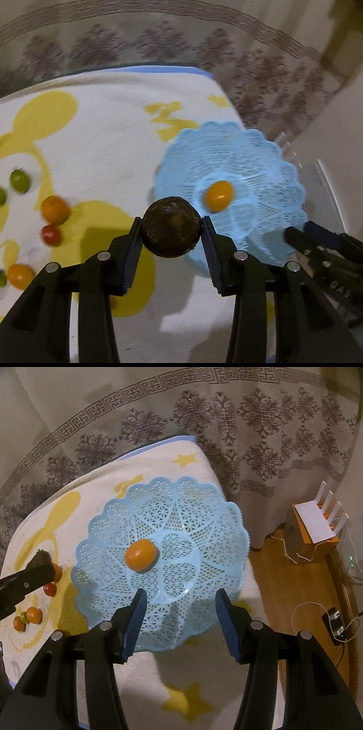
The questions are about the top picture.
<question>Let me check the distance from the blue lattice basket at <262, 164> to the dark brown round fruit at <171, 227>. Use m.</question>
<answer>0.221 metres</answer>
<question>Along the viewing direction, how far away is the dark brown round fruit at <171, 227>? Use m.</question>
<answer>0.104 metres</answer>
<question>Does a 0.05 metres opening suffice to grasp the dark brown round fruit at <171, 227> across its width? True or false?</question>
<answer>true</answer>
